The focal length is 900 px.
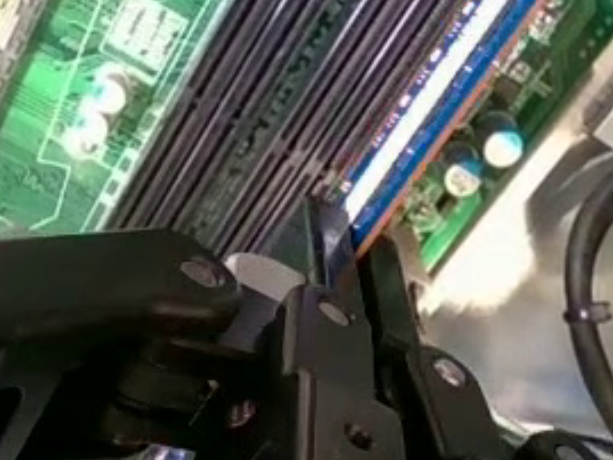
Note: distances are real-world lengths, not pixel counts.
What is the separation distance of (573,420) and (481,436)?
0.431 ft

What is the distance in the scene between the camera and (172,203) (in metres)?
0.188

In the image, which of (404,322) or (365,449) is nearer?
(365,449)

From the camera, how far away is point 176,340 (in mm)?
105

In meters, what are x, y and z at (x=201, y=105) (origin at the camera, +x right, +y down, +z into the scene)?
(-0.021, -0.024, 0.178)

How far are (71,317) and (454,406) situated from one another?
0.173 ft

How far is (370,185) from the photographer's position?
170 millimetres

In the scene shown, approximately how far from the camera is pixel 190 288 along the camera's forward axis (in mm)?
110

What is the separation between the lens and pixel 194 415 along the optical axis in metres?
0.112

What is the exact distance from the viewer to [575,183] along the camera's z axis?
0.675ft

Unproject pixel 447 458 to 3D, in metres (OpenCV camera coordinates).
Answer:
(0.016, 0.026, 0.102)

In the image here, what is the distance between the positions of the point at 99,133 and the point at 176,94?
0.017 metres

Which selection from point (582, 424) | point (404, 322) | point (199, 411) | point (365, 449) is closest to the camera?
point (365, 449)

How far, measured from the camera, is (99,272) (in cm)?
10.0

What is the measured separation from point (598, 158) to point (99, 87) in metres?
0.109

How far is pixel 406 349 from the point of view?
129 millimetres

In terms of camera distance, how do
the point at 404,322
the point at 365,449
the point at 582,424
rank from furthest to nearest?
the point at 582,424
the point at 404,322
the point at 365,449

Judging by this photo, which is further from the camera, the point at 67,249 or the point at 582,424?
the point at 582,424

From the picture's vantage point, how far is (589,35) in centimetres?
18.1

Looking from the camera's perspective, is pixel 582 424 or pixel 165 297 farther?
pixel 582 424

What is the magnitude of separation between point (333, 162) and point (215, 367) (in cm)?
8.1

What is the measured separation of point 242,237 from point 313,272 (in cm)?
5.7

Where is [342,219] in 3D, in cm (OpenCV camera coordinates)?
(0.6, -0.2, 15.8)
